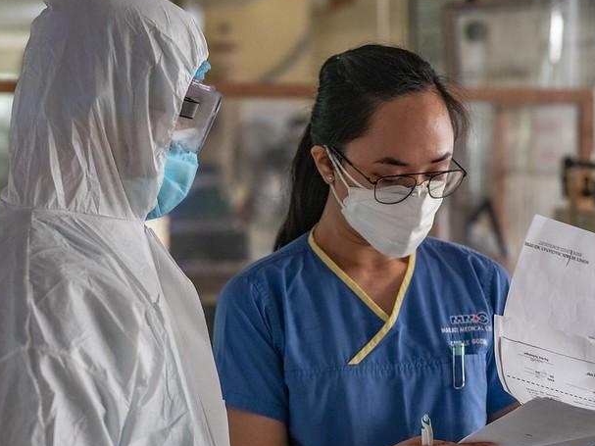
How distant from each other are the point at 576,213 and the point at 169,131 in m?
1.53

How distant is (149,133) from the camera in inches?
40.0

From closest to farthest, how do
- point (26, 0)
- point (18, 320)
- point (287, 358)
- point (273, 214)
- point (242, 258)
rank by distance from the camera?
point (18, 320) < point (287, 358) < point (242, 258) < point (273, 214) < point (26, 0)

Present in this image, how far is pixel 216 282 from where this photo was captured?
8.04ft

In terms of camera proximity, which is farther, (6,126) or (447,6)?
(6,126)

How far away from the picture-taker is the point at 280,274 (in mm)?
1331

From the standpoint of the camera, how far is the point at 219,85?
232cm

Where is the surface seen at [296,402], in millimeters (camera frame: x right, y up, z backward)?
(-1, -249, -1266)

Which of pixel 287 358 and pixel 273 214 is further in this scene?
pixel 273 214

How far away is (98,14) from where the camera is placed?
3.31 feet

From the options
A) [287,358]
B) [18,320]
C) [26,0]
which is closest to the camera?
[18,320]

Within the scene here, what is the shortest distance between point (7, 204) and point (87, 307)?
169mm

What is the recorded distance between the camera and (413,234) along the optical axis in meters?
1.35

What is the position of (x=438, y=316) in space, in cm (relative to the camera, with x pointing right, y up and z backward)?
(21, -14, -134)

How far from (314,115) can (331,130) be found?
7 centimetres

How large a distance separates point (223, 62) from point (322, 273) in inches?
170

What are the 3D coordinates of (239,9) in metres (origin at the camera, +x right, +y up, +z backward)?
(-0.37, 1.37, -5.89)

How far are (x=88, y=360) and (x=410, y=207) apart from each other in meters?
0.60

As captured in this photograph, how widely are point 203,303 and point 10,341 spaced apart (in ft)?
4.65

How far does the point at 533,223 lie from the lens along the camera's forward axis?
4.19 feet

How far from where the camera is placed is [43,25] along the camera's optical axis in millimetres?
1030

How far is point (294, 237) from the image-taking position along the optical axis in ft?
4.94

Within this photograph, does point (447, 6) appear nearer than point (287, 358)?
No
